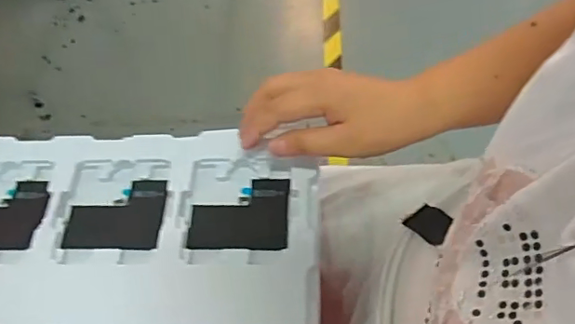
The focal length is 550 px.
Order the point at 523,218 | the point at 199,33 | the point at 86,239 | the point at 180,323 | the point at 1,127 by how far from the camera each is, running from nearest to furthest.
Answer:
the point at 523,218 → the point at 180,323 → the point at 86,239 → the point at 1,127 → the point at 199,33

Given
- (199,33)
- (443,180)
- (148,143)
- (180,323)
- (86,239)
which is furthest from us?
(199,33)

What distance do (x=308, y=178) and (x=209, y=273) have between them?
106mm

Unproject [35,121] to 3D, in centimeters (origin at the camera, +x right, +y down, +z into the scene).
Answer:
(-60.7, -9.8, 131.5)

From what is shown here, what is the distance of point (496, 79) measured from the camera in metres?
0.381

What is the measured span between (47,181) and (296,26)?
3.945 feet

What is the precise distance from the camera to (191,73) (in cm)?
148.5

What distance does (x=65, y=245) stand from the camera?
424 mm

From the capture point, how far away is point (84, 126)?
134.5 cm

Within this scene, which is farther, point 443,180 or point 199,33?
point 199,33

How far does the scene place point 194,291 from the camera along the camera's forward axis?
1.283 feet

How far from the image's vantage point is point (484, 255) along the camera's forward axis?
23.8cm

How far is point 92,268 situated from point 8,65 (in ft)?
3.767

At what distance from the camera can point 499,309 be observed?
0.719 feet

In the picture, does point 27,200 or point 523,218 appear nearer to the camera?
point 523,218

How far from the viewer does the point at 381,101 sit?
1.257 feet

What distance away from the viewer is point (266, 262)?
15.75 inches

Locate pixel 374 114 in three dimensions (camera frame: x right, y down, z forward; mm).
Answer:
(61, -34, 382)

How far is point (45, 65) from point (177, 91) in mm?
340

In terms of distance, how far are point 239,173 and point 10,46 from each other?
119.4 cm

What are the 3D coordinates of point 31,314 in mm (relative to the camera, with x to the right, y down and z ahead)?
(-183, 109, 390)

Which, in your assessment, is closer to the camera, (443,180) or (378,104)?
(378,104)

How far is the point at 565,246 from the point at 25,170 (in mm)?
419
